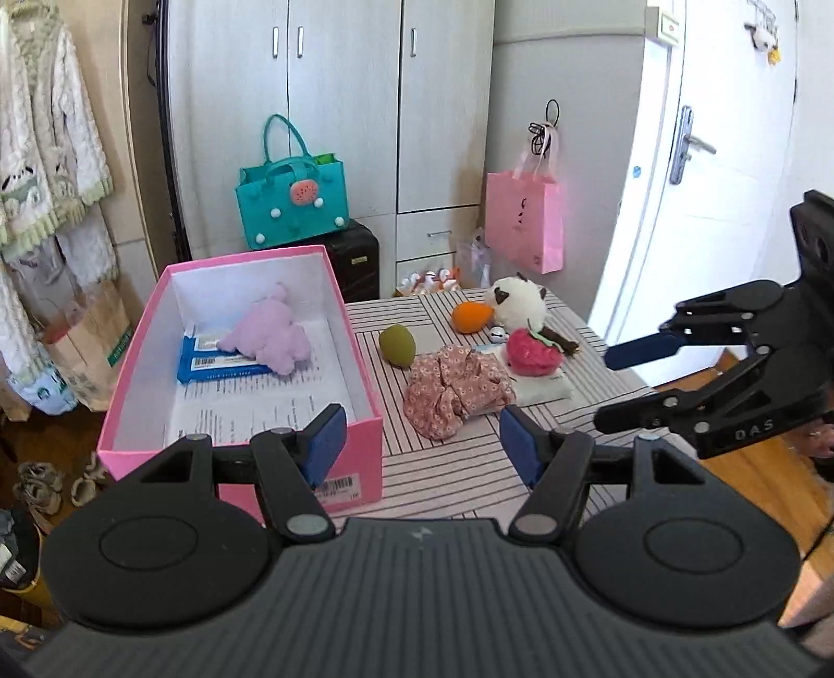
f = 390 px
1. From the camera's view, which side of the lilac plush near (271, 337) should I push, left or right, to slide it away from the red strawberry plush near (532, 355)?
right
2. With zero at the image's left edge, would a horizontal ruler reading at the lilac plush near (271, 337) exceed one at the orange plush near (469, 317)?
no
